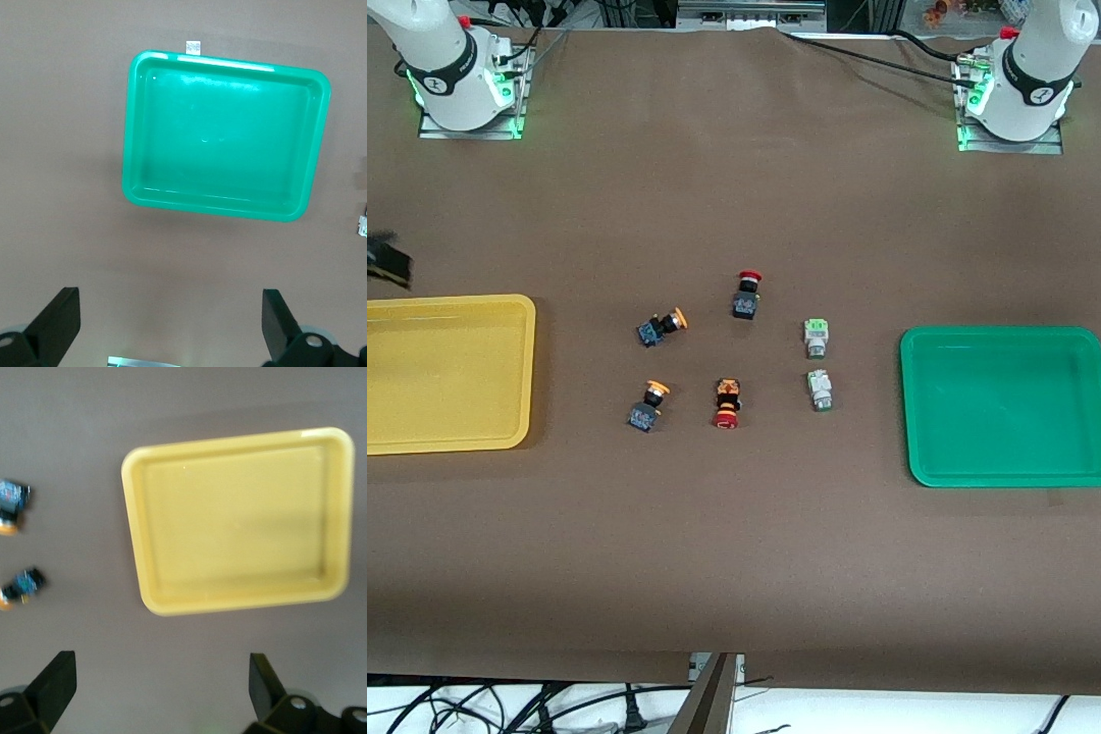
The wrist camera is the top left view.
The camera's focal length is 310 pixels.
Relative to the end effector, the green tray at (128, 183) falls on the left.
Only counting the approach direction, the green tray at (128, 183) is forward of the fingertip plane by 38.2 cm.
